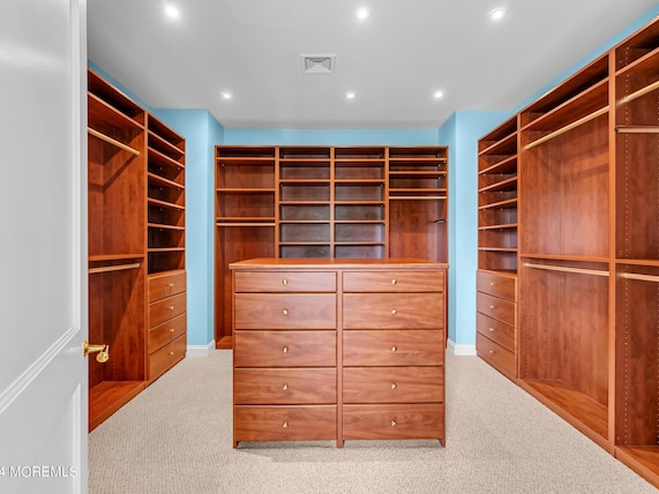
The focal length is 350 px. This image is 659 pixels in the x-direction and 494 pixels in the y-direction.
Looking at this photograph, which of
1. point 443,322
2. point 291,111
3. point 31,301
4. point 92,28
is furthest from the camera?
point 291,111

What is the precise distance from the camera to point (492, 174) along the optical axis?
3928 mm

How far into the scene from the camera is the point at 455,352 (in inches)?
154

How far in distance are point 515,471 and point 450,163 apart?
315 centimetres

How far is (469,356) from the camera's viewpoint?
387 cm

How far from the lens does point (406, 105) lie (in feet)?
12.4

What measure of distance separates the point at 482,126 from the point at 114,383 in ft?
14.6

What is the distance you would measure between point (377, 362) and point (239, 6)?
92.2 inches

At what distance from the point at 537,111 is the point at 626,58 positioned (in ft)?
3.24

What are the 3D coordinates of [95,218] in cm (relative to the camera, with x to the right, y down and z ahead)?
(-191, -23, 287)

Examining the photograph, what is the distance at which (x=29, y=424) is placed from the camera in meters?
0.53

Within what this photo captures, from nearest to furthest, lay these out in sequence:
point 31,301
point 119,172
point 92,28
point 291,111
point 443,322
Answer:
1. point 31,301
2. point 443,322
3. point 92,28
4. point 119,172
5. point 291,111

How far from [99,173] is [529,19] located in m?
3.37

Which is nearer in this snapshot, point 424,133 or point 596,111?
point 596,111

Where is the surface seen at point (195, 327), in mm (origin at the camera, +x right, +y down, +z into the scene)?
(-1475, 884, 3882)

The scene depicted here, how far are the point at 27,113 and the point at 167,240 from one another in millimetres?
3602

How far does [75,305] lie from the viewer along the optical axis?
0.81 m

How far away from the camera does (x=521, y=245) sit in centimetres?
301

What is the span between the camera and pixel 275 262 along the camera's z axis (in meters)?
2.21

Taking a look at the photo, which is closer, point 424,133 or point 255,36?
point 255,36

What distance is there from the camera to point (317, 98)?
3579 millimetres

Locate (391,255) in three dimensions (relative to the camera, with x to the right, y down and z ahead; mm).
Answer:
(816, 113, 4579)
